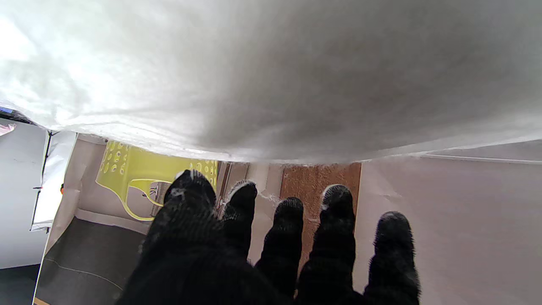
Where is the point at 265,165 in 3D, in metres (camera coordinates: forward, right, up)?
(0.536, -0.001, -0.010)

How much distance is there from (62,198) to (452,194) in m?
1.174

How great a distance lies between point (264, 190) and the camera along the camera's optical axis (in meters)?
0.522

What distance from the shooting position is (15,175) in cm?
316.3

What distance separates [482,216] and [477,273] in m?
0.085

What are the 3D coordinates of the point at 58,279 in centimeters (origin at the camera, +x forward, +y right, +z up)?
(78.7, -72.0, -40.7)

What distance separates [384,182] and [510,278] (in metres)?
0.214

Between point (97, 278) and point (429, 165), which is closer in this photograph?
point (429, 165)

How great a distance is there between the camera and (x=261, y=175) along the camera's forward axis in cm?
53.4

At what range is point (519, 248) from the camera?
12.98 inches

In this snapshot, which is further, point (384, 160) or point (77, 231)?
point (77, 231)

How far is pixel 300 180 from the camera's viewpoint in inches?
19.24

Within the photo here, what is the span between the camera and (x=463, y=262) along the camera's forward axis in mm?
352

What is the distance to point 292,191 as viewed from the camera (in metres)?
0.492

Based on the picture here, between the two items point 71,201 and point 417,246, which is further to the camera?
point 71,201

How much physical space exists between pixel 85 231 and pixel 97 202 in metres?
0.107

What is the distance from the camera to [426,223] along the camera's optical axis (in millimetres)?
380

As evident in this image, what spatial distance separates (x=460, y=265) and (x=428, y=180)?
136 mm

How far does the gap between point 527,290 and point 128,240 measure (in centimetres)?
89.5

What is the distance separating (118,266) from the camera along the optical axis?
2.326 ft

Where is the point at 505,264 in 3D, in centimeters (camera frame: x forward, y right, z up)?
(33.3, 35.3, -15.1)
